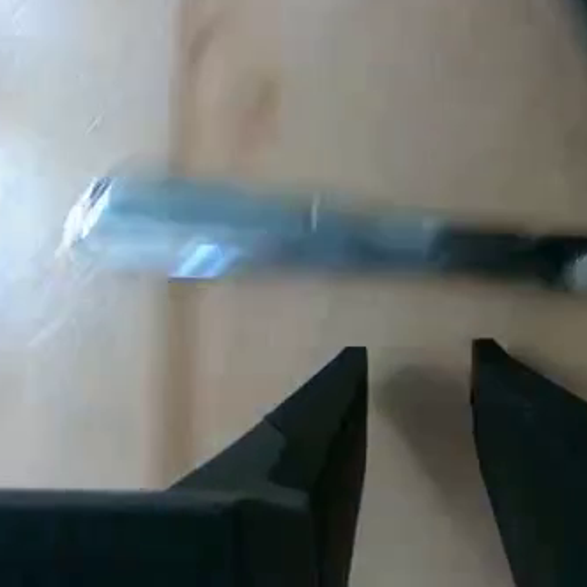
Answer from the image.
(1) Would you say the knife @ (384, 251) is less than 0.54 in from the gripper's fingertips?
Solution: no
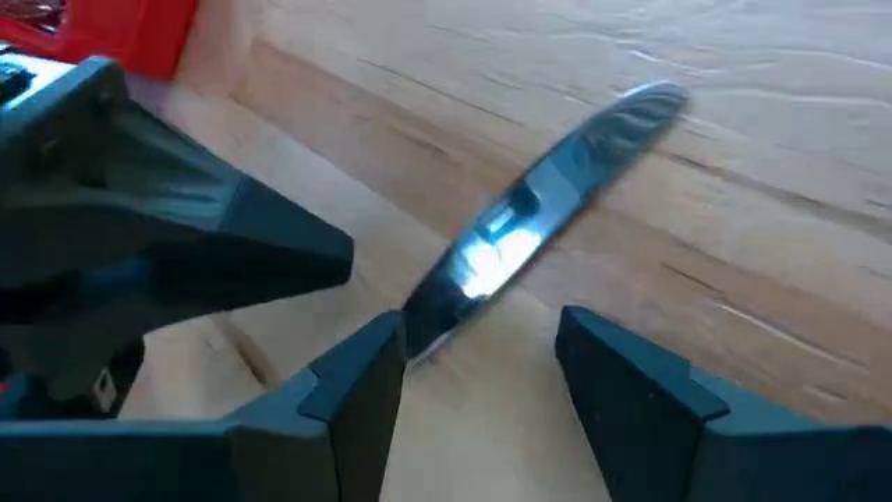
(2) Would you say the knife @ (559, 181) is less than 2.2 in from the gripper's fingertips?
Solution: yes
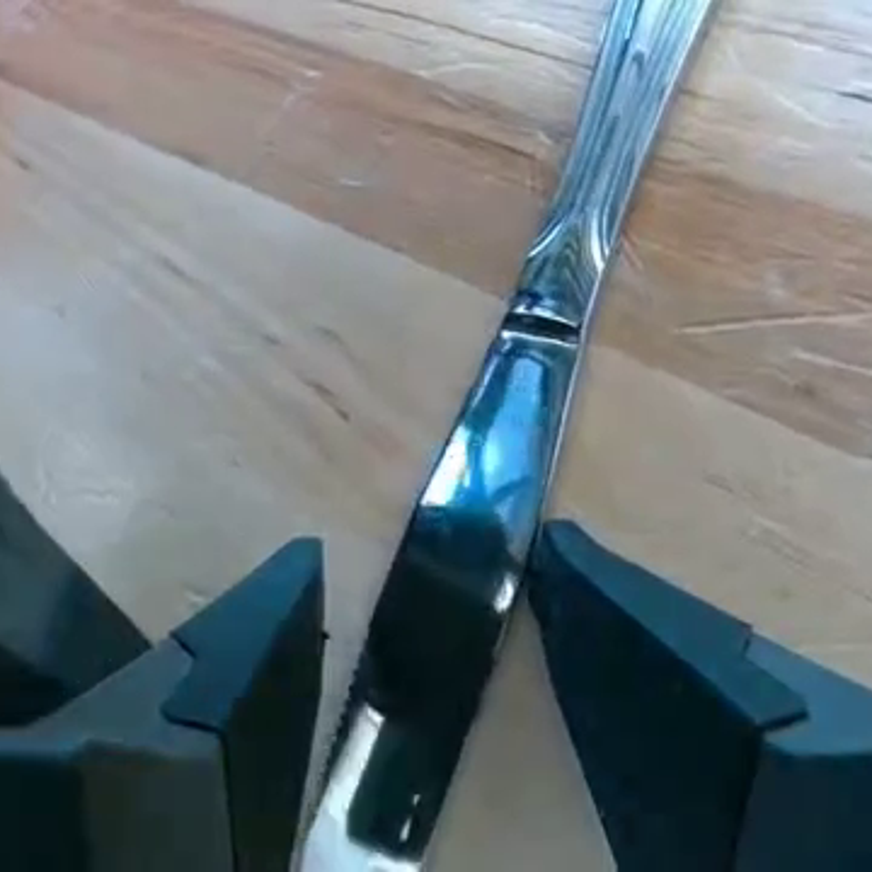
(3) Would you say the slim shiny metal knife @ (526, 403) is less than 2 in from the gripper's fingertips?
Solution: yes
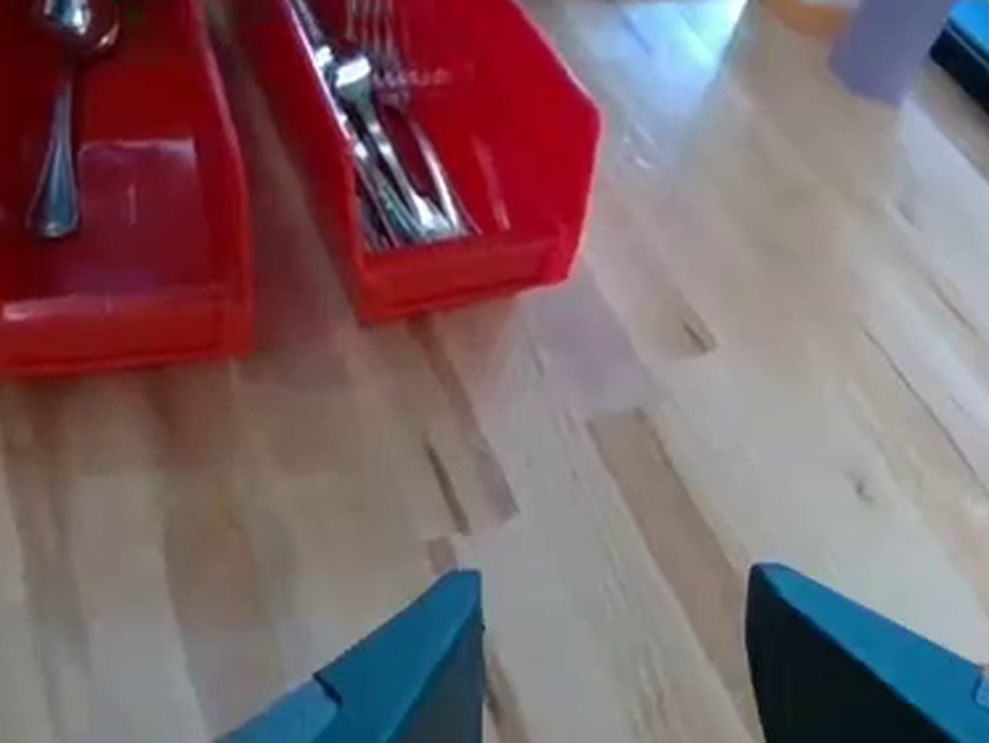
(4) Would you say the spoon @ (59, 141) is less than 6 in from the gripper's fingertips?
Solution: no
